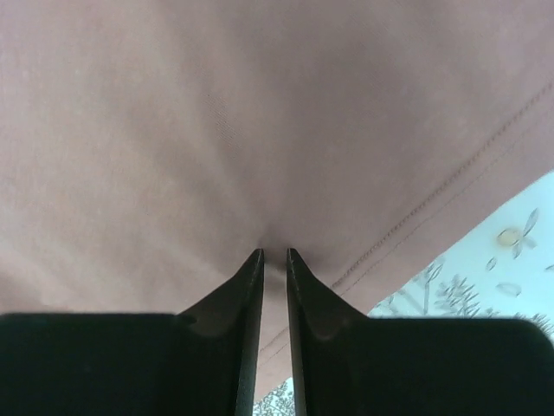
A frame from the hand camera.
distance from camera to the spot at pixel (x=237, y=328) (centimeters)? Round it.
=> Depth: 7 cm.
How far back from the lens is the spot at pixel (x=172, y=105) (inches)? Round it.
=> Estimated at 5 in.
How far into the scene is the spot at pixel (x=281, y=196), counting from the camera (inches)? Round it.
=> Estimated at 5 in.
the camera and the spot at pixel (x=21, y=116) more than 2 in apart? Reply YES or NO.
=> YES.
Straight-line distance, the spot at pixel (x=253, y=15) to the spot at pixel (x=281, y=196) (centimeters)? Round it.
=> It's about 6 cm.
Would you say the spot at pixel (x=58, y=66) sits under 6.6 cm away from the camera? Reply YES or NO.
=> NO.
